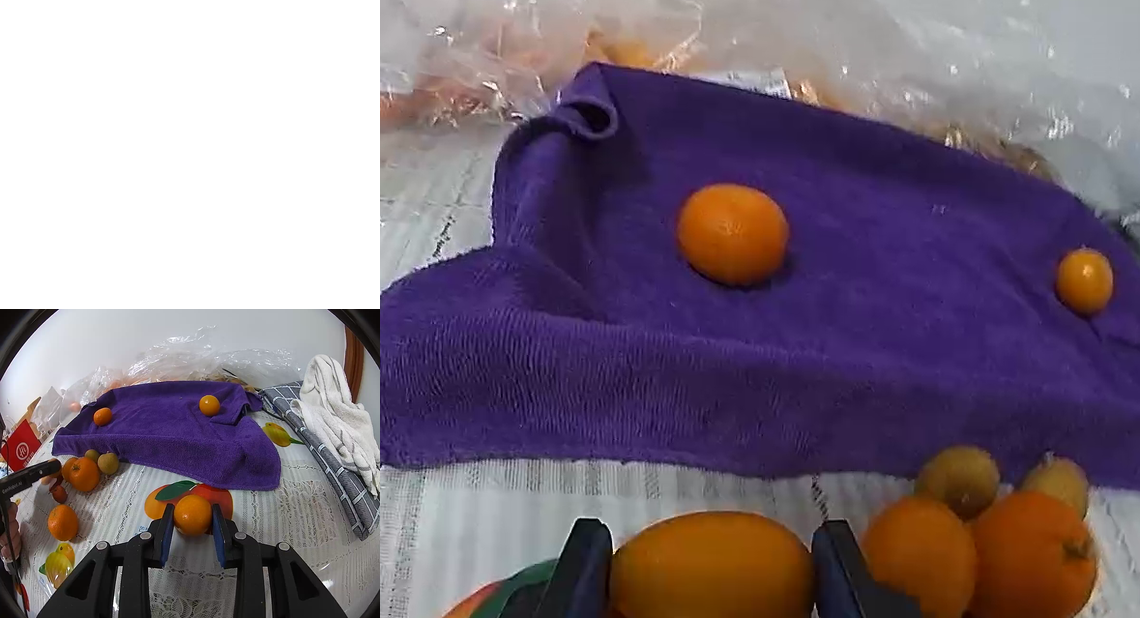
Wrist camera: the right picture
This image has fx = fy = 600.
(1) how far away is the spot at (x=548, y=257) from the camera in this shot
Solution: approximately 16.3 cm
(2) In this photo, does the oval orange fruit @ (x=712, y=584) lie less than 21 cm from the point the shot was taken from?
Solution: yes
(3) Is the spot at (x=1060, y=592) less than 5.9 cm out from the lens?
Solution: no
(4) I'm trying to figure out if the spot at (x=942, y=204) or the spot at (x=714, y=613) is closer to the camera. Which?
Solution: the spot at (x=714, y=613)
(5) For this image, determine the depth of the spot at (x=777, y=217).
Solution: approximately 21.8 cm
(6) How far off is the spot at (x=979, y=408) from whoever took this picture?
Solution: approximately 16.5 cm
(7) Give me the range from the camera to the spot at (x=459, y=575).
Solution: approximately 11.4 cm
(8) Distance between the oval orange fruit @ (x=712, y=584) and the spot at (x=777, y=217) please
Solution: approximately 14.6 cm
